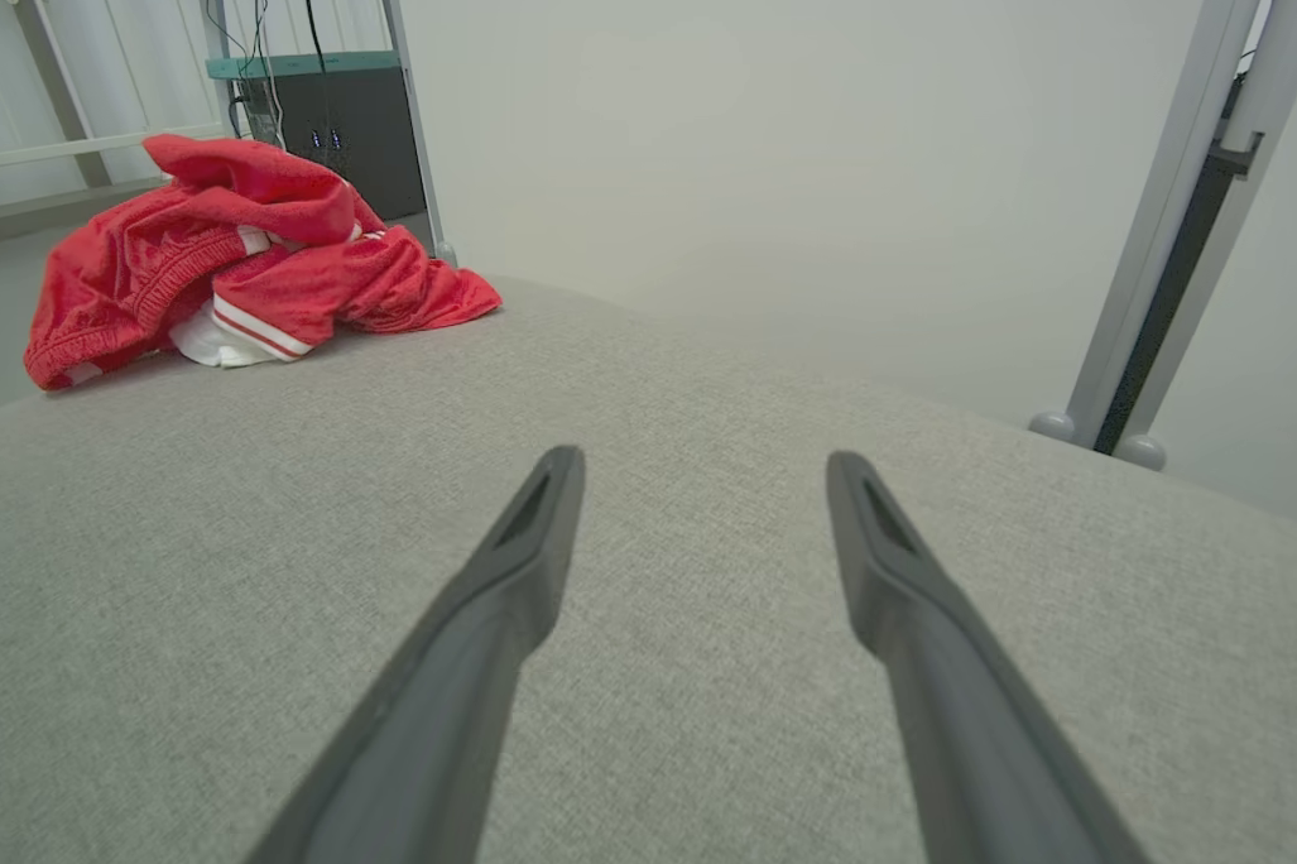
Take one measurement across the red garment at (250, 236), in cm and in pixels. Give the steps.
Physical size ~ 12.3 cm
Edge pixels: (239, 141), (264, 349)
Apparent size = sqrt((264 - 239)**2 + (349 - 141)**2) = 209 px
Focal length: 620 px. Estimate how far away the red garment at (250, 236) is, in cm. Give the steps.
Distance = focal length * physical size / apparent size = 620 * 12.3 / 209 = 36.5 cm
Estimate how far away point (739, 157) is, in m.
0.672
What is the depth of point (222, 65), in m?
1.569
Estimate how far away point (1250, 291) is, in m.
0.467
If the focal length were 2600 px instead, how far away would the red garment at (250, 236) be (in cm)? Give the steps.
Distance = focal length * physical size / apparent size = 2600 * 12.3 / 209 = 153.0 cm
